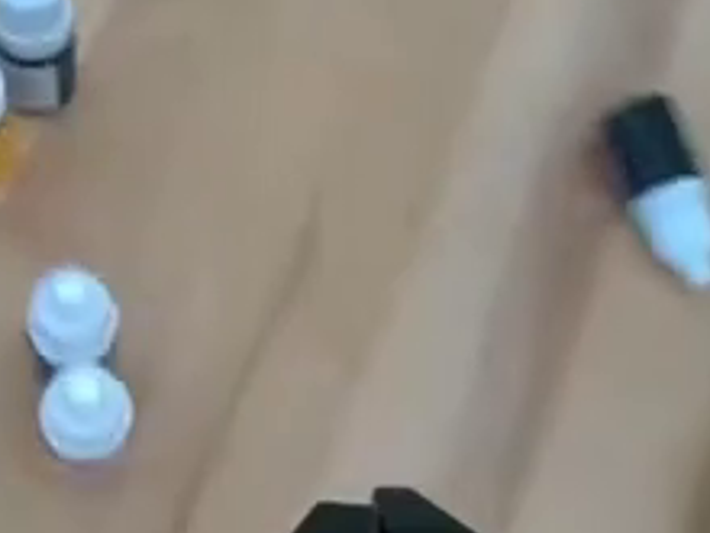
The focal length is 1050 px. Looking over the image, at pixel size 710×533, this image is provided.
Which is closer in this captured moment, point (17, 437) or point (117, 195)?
point (17, 437)

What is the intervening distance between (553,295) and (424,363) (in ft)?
0.13

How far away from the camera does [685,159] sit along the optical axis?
266mm

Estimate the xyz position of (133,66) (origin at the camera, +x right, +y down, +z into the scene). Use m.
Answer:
(-0.054, -0.049, 0.258)

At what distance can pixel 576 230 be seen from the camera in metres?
0.27

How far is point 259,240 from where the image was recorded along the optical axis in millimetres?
250

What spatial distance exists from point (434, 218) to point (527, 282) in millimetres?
28

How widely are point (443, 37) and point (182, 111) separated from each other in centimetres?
7.3

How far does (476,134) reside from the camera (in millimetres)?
274

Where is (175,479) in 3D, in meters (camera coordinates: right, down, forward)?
(-0.039, 0.046, 0.226)

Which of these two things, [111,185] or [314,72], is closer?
[111,185]

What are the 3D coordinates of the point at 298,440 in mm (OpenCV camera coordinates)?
(-13, 39, 235)

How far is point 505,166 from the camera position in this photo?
0.897 ft

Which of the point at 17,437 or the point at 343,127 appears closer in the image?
the point at 17,437

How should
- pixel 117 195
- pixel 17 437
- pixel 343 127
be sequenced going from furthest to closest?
pixel 343 127 → pixel 117 195 → pixel 17 437

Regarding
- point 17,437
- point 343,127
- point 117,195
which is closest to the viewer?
point 17,437

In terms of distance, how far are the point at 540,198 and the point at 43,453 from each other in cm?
13.7

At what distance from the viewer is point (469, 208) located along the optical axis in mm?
267

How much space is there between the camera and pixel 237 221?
0.25 m

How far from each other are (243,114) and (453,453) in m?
0.10

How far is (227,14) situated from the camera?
0.882 feet

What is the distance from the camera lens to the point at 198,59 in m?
0.26

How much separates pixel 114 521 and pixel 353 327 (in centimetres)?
7.1
